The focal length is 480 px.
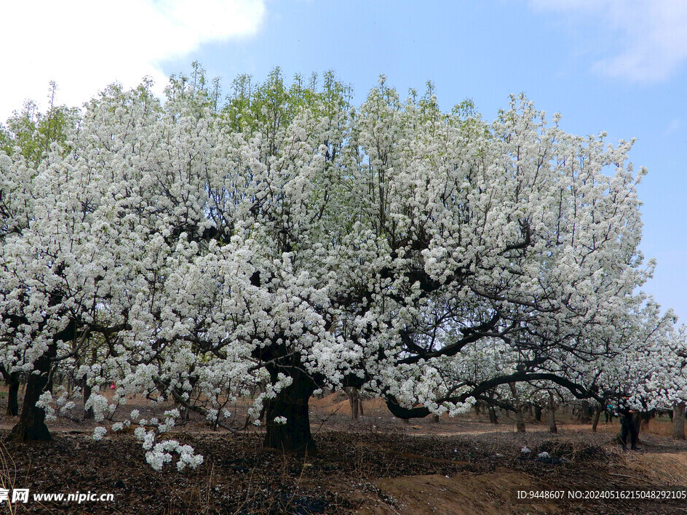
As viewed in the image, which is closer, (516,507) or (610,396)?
(516,507)

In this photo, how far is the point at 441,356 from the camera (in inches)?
661

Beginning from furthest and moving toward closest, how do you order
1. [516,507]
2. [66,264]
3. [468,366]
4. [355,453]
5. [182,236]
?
1. [468,366]
2. [355,453]
3. [516,507]
4. [182,236]
5. [66,264]

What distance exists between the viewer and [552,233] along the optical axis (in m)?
14.9

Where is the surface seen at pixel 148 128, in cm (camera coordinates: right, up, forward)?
(-613, 407, 1486)

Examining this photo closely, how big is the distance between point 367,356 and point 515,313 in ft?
16.7

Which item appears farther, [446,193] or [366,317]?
[446,193]

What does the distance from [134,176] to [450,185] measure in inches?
381

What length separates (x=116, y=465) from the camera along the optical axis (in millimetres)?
12845

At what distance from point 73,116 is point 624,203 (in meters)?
19.1

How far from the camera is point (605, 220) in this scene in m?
14.0

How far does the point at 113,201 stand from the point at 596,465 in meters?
22.7

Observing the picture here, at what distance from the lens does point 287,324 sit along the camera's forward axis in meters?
10.6

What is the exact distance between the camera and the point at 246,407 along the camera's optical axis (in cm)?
3329

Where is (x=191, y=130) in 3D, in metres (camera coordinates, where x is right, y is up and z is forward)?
(-4.65, 3.89, 14.48)

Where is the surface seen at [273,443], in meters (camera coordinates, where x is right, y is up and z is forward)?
(-2.41, -6.43, 16.43)

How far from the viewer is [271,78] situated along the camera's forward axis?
16883 millimetres

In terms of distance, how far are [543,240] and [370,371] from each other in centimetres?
634

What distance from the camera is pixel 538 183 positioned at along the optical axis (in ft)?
50.5

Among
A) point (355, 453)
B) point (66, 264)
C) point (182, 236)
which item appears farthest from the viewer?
point (355, 453)

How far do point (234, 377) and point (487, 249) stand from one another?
8026 millimetres

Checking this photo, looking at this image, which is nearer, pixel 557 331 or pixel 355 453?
pixel 557 331

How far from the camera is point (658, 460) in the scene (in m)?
24.2
